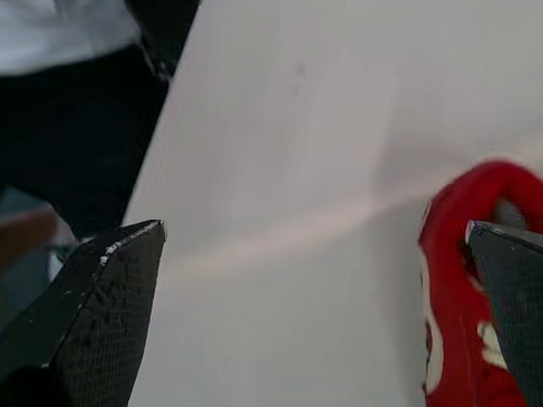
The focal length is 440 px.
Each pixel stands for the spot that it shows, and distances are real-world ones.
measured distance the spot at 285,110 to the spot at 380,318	117 mm
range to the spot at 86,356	63 mm
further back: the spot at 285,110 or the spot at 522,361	The spot at 285,110
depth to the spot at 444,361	169 mm
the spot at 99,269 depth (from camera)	70 mm
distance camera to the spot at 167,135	254 mm
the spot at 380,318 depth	202 mm
